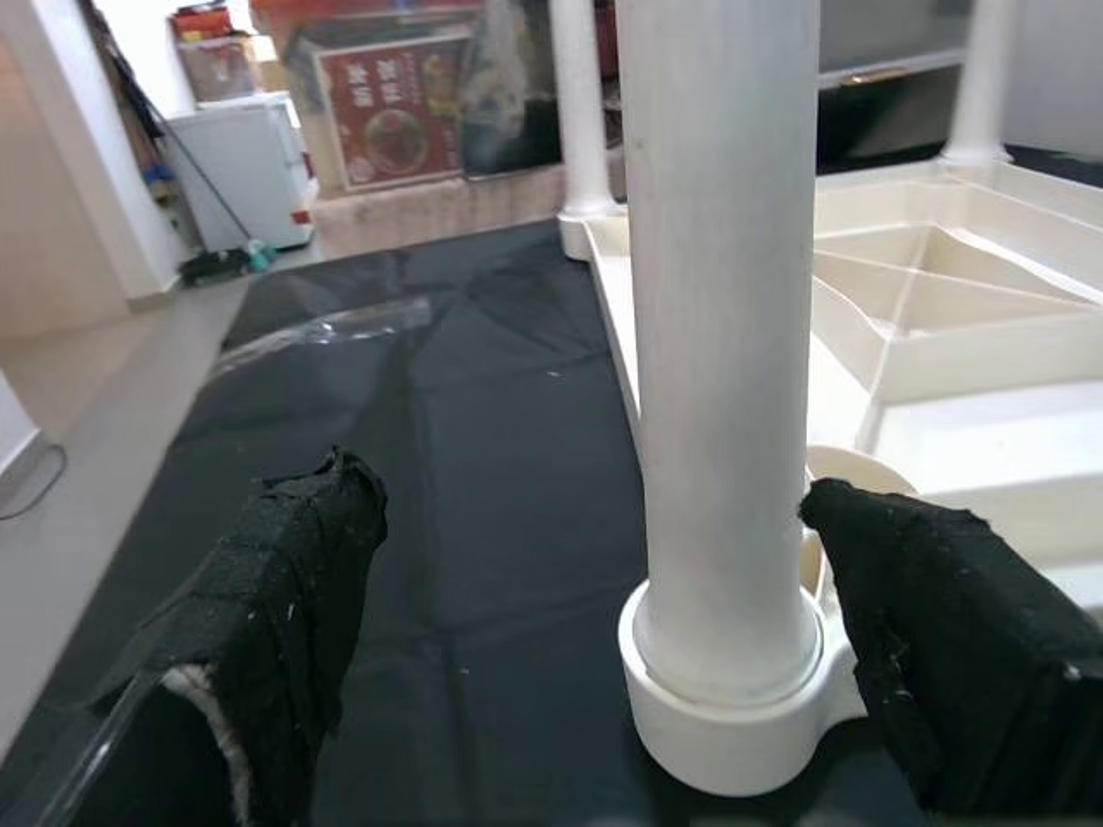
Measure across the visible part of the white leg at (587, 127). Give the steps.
Actual size ≈ 3.7 cm
Endpoints: (560, 129), (603, 127)
Apparent size = √((603 − 560)² + (129 − 127)²) = 43 px
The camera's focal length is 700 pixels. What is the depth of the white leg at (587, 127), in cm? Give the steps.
Distance = focal length × actual size ÷ apparent size = 700 × 3.7 ÷ 43 = 60.2 cm
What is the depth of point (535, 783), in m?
0.20
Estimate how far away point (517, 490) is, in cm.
31.7
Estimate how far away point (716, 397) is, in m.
0.13
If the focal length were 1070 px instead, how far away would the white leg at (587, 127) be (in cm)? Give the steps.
Distance = focal length × actual size ÷ apparent size = 1070 × 3.7 ÷ 43 = 92.1 cm
